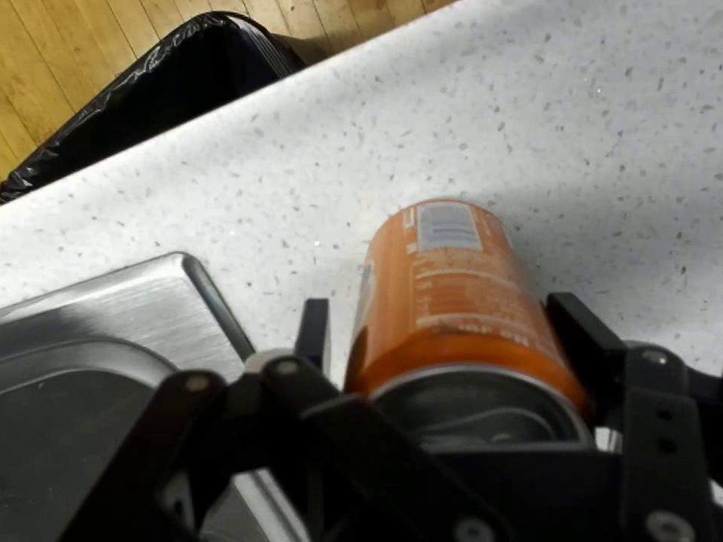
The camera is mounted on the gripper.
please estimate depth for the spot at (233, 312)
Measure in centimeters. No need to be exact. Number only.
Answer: 23
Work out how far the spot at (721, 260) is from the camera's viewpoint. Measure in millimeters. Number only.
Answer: 202
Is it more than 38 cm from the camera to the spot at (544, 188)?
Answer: No
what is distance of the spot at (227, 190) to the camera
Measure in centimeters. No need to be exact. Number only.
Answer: 21
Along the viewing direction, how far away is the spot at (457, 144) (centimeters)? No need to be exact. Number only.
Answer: 19
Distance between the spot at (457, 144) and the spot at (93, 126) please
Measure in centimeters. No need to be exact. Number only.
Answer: 51
